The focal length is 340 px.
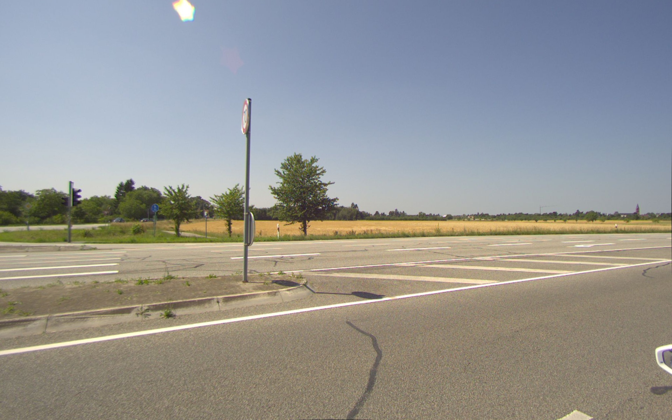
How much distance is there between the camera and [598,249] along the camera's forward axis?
13.9 meters

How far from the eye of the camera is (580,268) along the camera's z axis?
9.07 m

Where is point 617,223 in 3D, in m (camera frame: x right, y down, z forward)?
(32.11, 1.24, 39.70)

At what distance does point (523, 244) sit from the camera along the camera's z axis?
51.0 ft

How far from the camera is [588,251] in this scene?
1314cm

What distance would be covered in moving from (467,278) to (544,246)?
9.19 m

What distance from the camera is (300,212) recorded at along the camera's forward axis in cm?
3036

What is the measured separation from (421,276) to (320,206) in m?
25.2

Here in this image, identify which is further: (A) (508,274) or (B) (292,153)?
(B) (292,153)

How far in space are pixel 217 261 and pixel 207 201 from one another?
25.1m

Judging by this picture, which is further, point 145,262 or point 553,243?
point 553,243

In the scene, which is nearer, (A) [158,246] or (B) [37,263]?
(B) [37,263]

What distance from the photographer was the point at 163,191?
37.7 m

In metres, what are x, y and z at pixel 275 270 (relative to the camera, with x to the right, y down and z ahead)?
(-1.32, 1.15, 7.20)

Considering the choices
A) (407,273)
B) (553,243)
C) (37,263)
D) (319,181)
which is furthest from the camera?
(319,181)

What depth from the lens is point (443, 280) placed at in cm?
727

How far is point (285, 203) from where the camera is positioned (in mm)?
30439

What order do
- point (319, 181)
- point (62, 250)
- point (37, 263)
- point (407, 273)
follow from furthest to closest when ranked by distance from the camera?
point (319, 181) → point (62, 250) → point (37, 263) → point (407, 273)

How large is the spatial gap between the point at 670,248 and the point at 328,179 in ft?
77.8

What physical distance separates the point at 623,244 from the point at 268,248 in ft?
54.5

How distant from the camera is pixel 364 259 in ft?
33.3

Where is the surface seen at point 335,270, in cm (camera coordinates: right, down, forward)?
(-7, 132, 818)

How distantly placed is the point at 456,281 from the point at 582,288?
2.43 m
